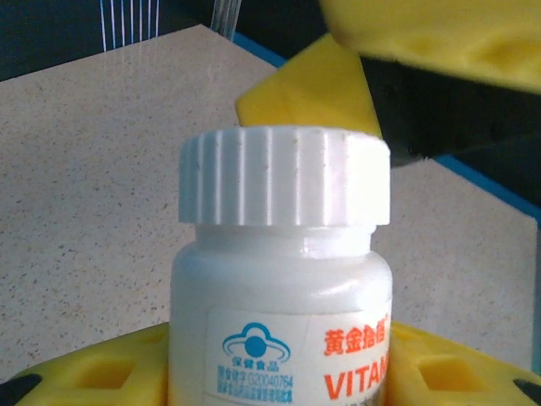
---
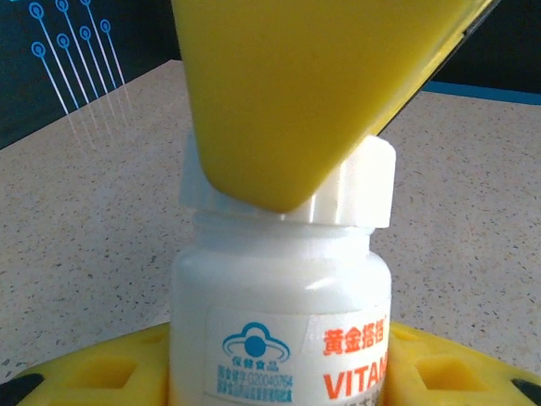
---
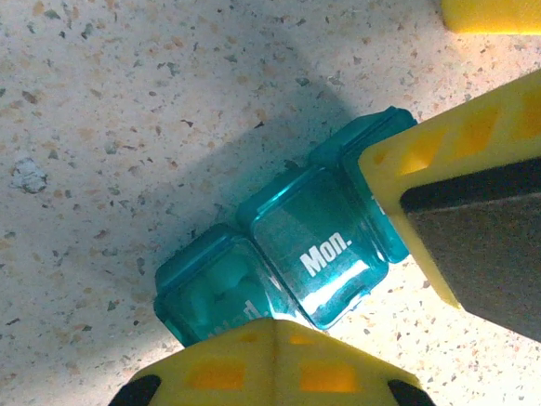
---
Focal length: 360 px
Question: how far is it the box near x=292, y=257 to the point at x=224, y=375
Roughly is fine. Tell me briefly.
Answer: Somewhere around 34 mm.

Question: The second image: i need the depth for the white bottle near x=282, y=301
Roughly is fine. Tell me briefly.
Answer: Approximately 58 mm.

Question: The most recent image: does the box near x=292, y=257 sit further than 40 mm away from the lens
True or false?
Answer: True.

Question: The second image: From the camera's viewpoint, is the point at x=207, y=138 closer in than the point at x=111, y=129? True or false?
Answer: True.

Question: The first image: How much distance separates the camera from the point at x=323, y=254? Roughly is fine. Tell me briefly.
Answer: 56 mm or so.

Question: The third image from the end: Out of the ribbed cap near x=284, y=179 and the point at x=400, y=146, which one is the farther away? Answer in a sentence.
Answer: The point at x=400, y=146 is further.

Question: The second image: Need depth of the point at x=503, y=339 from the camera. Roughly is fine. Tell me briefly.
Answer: 215 mm, roughly.

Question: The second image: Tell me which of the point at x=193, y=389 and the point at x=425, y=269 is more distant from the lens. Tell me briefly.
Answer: The point at x=425, y=269.

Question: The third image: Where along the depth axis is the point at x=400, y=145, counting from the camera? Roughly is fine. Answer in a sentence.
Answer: Its depth is about 78 mm.

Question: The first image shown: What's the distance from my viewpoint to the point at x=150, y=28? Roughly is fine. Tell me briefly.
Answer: Looks like 617 mm.

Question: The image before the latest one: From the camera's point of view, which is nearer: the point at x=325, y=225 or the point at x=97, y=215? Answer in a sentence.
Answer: The point at x=325, y=225 is nearer.

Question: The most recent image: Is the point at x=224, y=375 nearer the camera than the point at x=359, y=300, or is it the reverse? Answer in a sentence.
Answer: That's the point at x=224, y=375.

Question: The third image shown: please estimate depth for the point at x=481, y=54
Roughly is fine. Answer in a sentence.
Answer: It's about 138 mm away.

